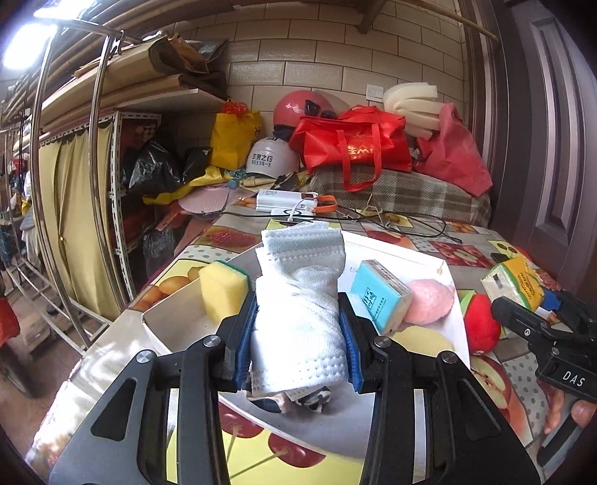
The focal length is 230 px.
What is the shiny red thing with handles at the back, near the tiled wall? It is a red bag.
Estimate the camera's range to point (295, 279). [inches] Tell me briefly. About 4.1 inches from the camera.
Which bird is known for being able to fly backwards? The hummingbird.
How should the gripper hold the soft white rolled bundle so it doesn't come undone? Squeeze it gently around the middle and move it slowly so that it stays rolled up.
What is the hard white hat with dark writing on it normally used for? It is a helmet, worn to protect the head from knocks.
